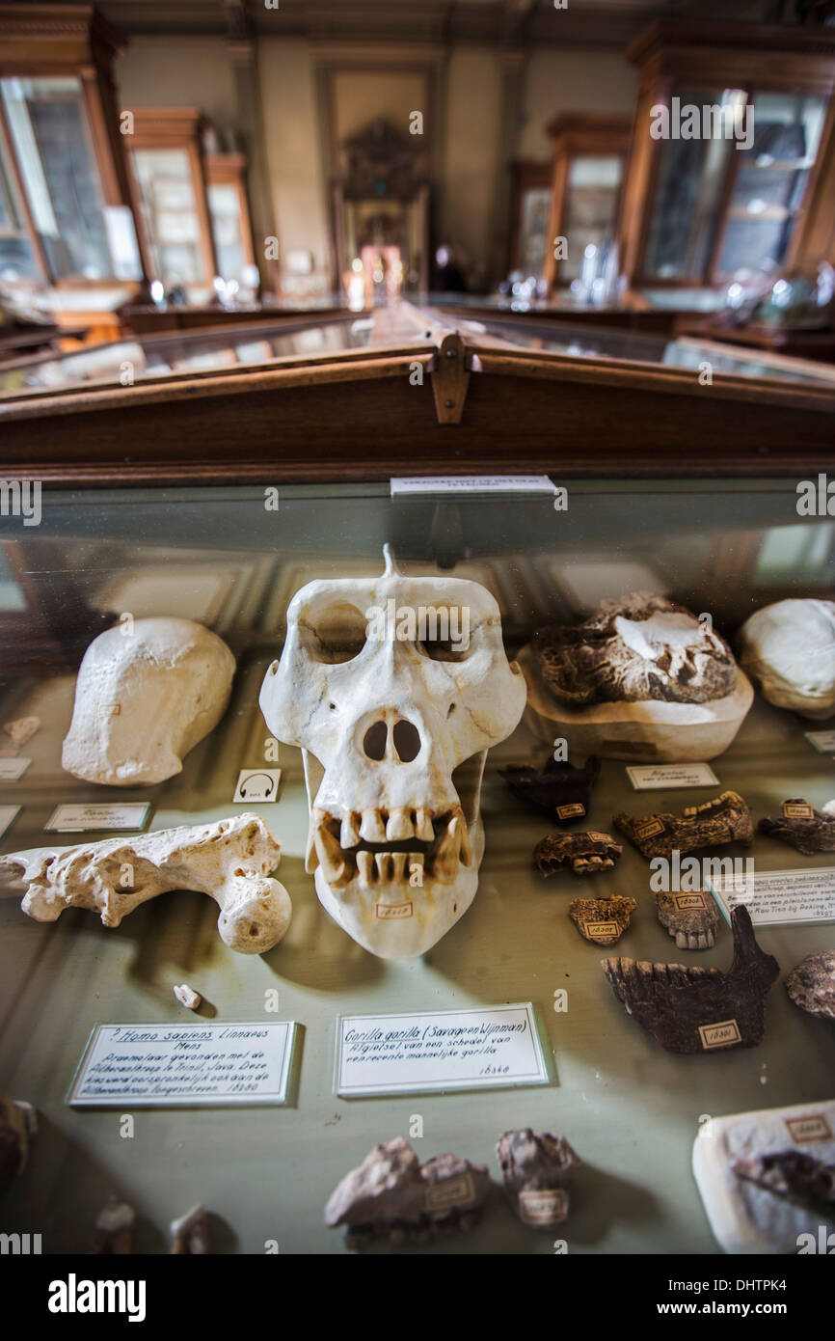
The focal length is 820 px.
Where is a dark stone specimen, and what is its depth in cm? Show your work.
Position in the image: (635, 656)
Edge pixels: (533, 656), (732, 656)
Size in pixels = 732 - 533 = 199 px
True size ~ 16.9 cm
Depth = focal length * true size / size in pixels = 820 * 16.9 / 199 = 69.6 cm
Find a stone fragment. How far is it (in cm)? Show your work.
Position in the image: (700, 996)
Edge pixels: (622, 1004), (769, 986)
Size in pixels = sqrt((769 - 622)**2 + (1004 - 986)**2) = 148 px
True size ~ 9.6 cm
Depth = focal length * true size / size in pixels = 820 * 9.6 / 148 = 53.2 cm
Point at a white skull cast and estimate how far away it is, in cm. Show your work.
Position in the image: (392, 745)
Edge pixels: (389, 560), (397, 958)
Size in pixels = sqrt((397 - 389)**2 + (958 - 560)**2) = 398 px
True size ~ 26.2 cm
Depth = focal length * true size / size in pixels = 820 * 26.2 / 398 = 54.0 cm
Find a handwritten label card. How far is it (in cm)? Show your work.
Position in the image: (182, 1066)
Edge pixels: (75, 1077), (289, 1058)
Size in pixels = sqrt((289 - 75)**2 + (1077 - 1058)**2) = 215 px
True size ~ 13.1 cm
Depth = focal length * true size / size in pixels = 820 * 13.1 / 215 = 50.0 cm
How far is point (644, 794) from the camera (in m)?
0.693
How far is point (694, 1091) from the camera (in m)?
0.495
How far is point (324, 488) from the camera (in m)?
0.644
